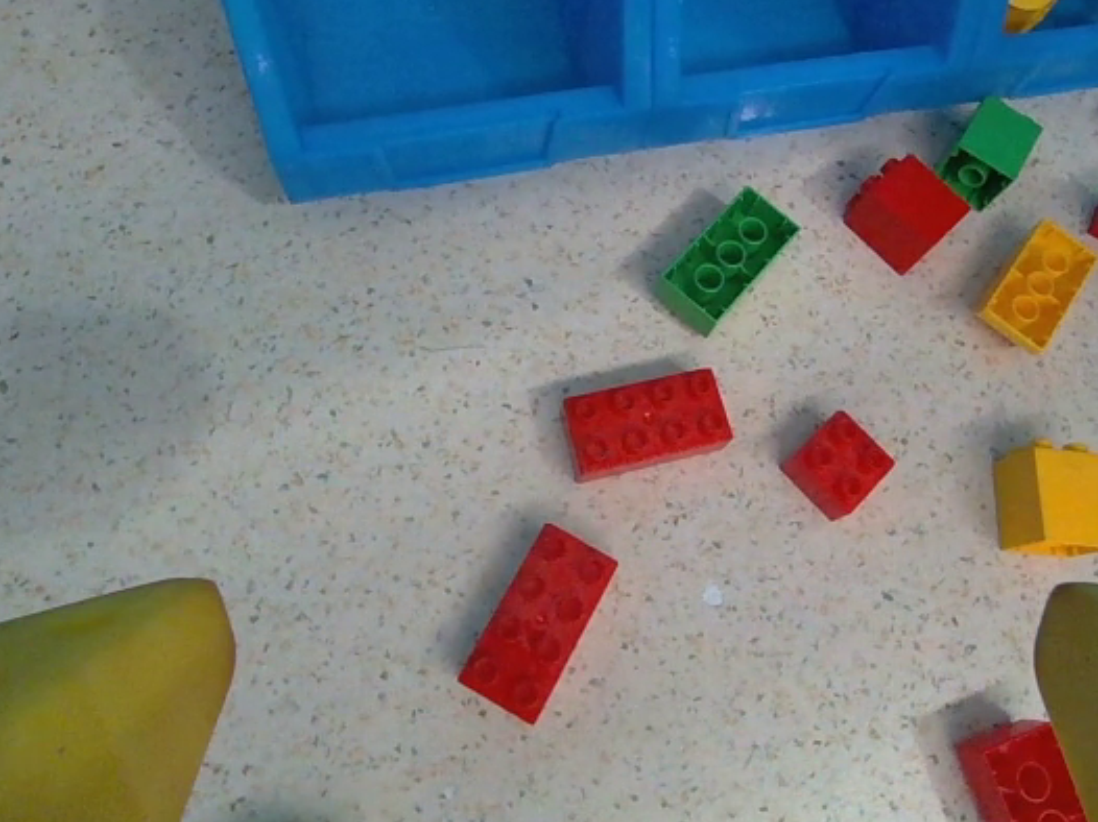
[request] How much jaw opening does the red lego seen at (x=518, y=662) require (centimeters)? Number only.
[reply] 3.0
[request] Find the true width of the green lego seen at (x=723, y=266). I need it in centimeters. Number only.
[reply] 3.0
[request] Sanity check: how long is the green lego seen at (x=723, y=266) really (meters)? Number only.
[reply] 0.067
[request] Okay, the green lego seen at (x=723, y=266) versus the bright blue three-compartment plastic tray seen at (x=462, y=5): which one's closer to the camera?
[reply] green lego
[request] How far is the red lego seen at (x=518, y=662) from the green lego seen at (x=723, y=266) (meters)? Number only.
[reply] 0.178
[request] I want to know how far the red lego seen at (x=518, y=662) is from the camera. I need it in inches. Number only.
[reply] 11.3
